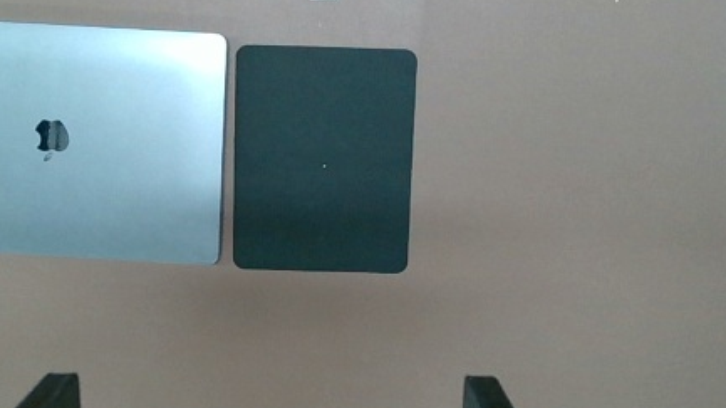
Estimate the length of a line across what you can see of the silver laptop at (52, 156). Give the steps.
Actual span: about 21.0 cm
Edges: (47, 253), (60, 25)
Span in the image = sqrt((60 - 47)^2 + (253 - 25)^2) = 228 px
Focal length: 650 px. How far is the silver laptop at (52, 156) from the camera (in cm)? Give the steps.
Distance from the camera = focal length * actual span / span in the image = 650 * 21.0 / 228 = 59.9 cm
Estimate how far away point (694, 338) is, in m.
0.62
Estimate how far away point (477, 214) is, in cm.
60.3
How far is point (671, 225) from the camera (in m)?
0.60
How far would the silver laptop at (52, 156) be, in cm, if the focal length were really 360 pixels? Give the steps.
Distance from the camera = focal length * actual span / span in the image = 360 * 21.0 / 228 = 33.2 cm
